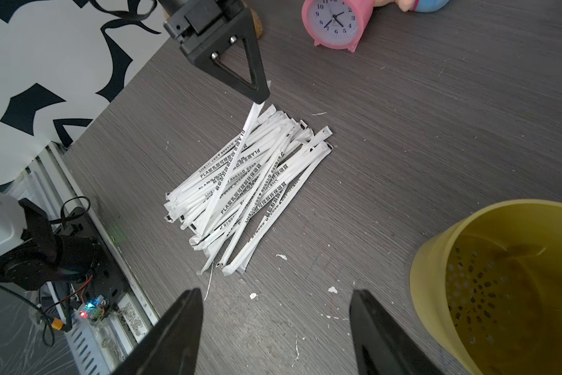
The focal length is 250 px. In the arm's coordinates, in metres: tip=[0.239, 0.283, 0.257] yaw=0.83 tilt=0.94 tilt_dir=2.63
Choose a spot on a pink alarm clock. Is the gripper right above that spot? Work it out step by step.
Pink alarm clock: pixel (338, 5)
Going straight down, the gripper lands at: (339, 292)
Error right in the picture ≈ 0.041 m
Error up in the picture ≈ 0.355 m
Picture right, in the arm's axes = (cos(yaw), sin(yaw)) = (cos(0.83), sin(0.83)) = (0.675, 0.738)
Picture up, in the arm's axes = (-sin(yaw), cos(yaw)) = (-0.738, 0.675)
Move = error right × picture right + error up × picture up = 0.041 × (0.675, 0.738) + 0.355 × (-0.738, 0.675) = (-0.234, 0.270) m
Goal = tip + move = (0.239, 0.283) + (-0.234, 0.270) = (0.005, 0.553) m
Length of the move = √((-0.234)² + 0.270²) = 0.357 m
Lined up (within 0.02 m)? 0.357 ≥ 0.02, so no
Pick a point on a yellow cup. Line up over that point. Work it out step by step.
Yellow cup: pixel (530, 280)
Going straight down, the gripper lands at: (339, 292)
Error right in the picture ≈ 0.188 m
Error up in the picture ≈ 0.012 m
Picture right, in the arm's axes = (cos(yaw), sin(yaw)) = (cos(0.83), sin(0.83)) = (0.675, 0.738)
Picture up, in the arm's axes = (-sin(yaw), cos(yaw)) = (-0.738, 0.675)
Move = error right × picture right + error up × picture up = 0.188 × (0.675, 0.738) + 0.012 × (-0.738, 0.675) = (0.118, 0.147) m
Goal = tip + move = (0.239, 0.283) + (0.118, 0.147) = (0.357, 0.430) m
Length of the move = √(0.118² + 0.147²) = 0.189 m
Lined up before the move (within 0.02 m)? 0.189 ≥ 0.02, so no
